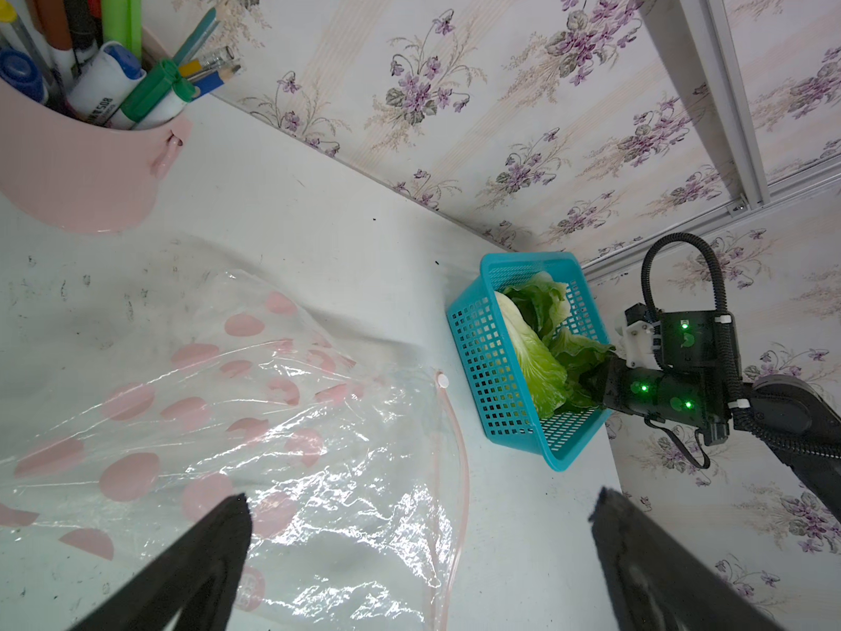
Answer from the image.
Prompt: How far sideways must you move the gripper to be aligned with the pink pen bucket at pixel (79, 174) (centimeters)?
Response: For the pink pen bucket at pixel (79, 174): 20.8 cm to the left.

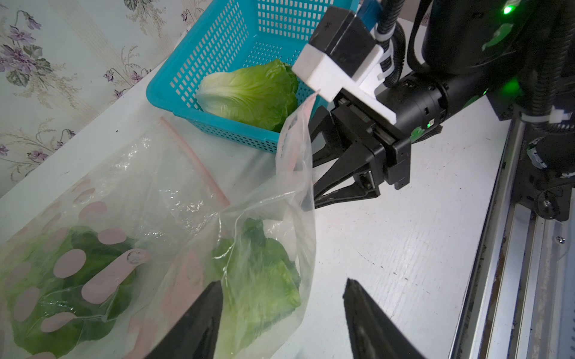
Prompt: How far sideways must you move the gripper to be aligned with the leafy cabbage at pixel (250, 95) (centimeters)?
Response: For the leafy cabbage at pixel (250, 95): 5.1 cm to the left.

